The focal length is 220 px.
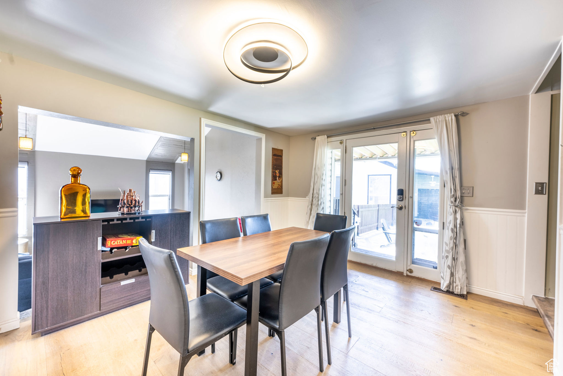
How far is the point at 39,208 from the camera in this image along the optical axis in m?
4.89

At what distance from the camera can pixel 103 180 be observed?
5.69 metres

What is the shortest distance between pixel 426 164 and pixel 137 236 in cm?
374

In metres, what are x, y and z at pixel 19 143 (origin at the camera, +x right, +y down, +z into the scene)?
(-2.59, -0.44, 2.18)

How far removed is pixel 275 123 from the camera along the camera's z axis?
378 centimetres

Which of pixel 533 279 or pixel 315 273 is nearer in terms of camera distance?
pixel 315 273

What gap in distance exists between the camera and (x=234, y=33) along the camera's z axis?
59.2 inches

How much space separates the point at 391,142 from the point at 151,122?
333cm

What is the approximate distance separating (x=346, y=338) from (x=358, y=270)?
1684 millimetres

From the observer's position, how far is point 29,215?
4.76 metres

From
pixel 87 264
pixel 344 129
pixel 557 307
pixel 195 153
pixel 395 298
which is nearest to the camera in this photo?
pixel 557 307

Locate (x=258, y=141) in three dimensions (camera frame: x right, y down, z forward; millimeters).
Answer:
(-427, -874, 4164)

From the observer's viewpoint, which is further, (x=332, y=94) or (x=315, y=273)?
(x=332, y=94)

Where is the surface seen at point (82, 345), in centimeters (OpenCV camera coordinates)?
(-159, 125, 176)

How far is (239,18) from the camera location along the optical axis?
4.55ft

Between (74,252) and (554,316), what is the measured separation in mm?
3905

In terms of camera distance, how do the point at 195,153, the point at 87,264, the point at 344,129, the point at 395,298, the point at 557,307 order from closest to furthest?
the point at 557,307 < the point at 87,264 < the point at 395,298 < the point at 195,153 < the point at 344,129

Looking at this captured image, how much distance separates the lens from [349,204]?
150 inches

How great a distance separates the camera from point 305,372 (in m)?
1.52

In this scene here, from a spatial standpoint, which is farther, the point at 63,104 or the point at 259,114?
the point at 259,114

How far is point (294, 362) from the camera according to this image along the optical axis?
1.61 metres

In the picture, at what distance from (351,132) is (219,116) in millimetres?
2196

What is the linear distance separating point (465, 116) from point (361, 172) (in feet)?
4.84
